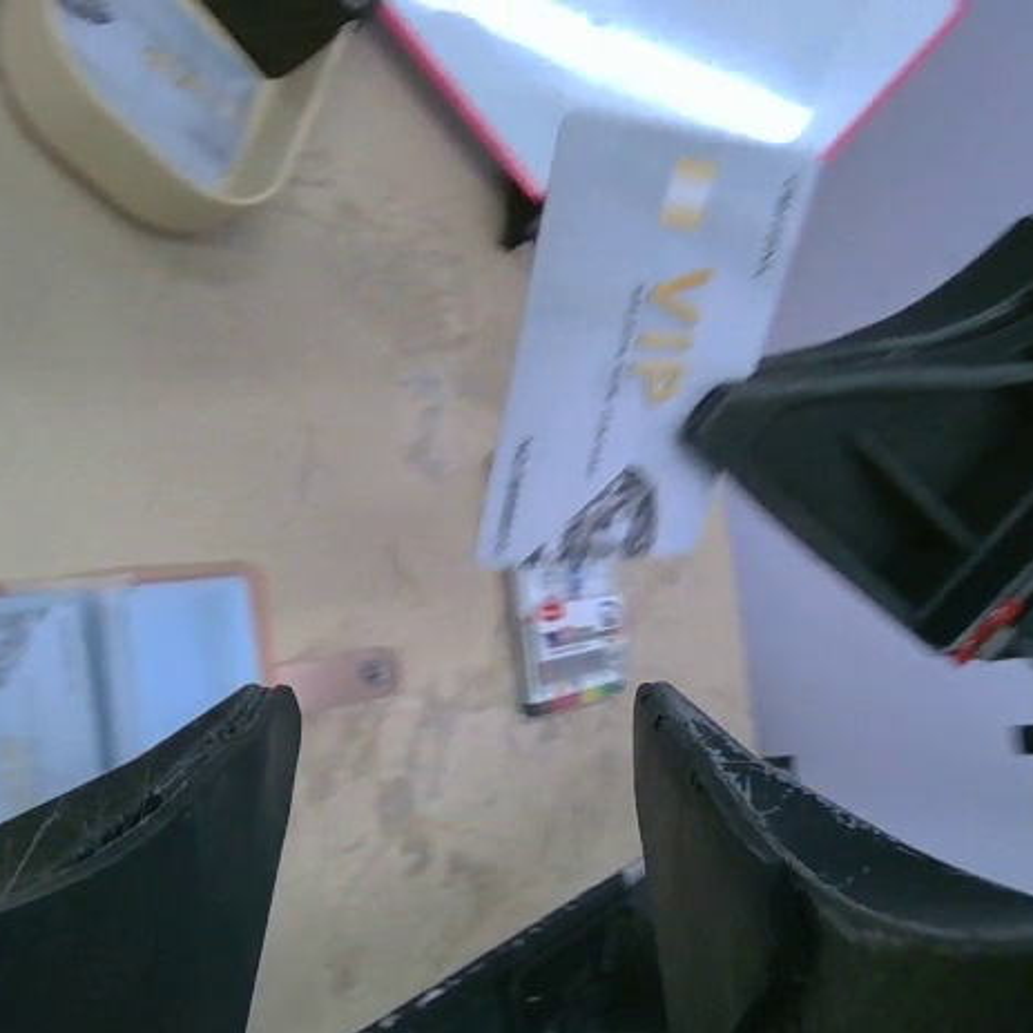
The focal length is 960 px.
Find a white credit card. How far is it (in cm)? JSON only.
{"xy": [672, 221], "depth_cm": 16.8}
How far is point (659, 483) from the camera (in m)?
0.197
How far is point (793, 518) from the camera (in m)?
0.206
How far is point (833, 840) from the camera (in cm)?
8.5
